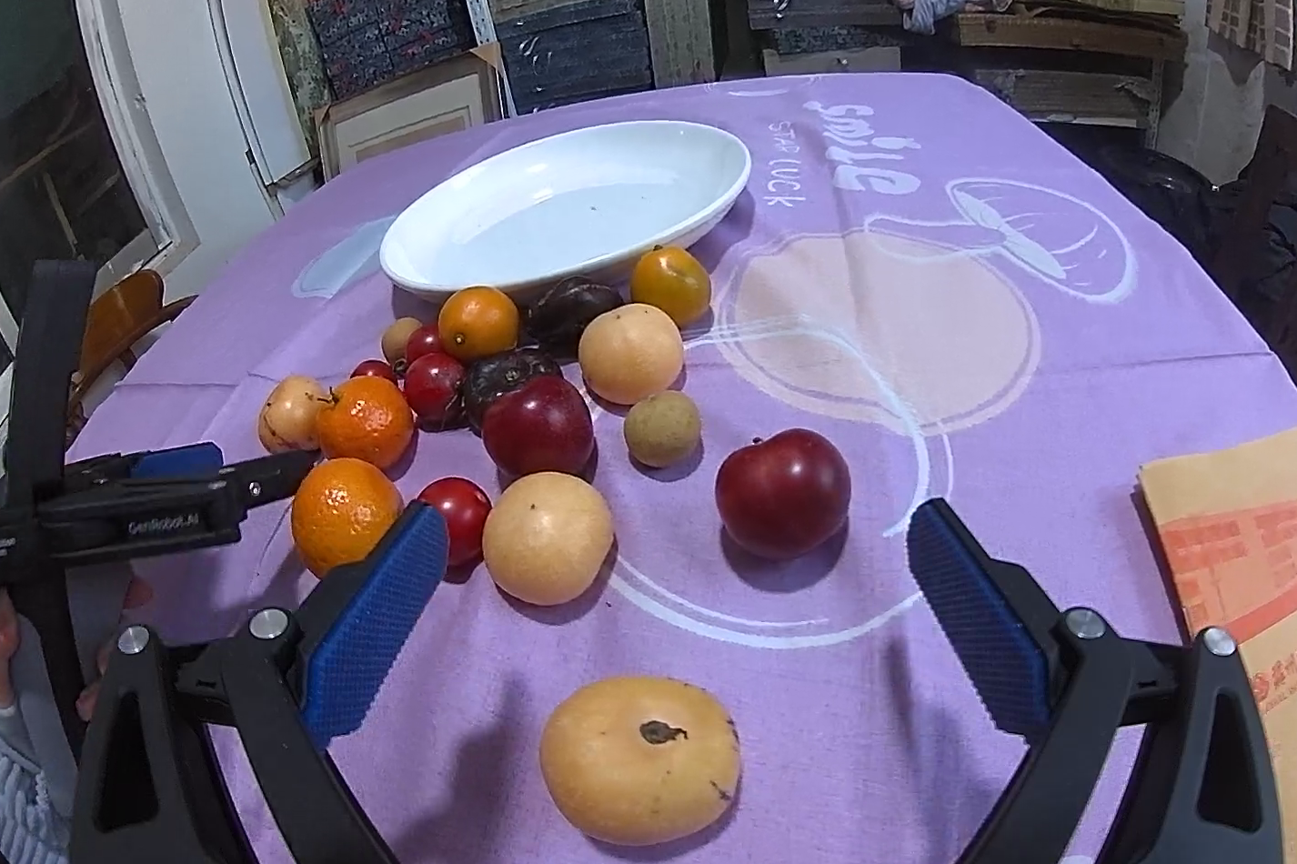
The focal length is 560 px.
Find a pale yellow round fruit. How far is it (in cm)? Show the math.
Pixel: (631, 352)
Endpoints: (584, 376), (679, 330)
Size in the image = √((679 − 584)² + (376 − 330)²) = 106 px
Real size ≈ 4.4 cm
Depth = focal length × real size ÷ size in the image = 560 × 4.4 ÷ 106 = 23.2 cm
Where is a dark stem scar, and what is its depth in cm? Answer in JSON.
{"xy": [657, 734], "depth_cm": 10.2}
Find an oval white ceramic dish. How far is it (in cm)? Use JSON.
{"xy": [586, 200], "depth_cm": 40.0}
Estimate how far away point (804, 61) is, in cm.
122.6
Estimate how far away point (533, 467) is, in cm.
18.8
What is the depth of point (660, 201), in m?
0.375
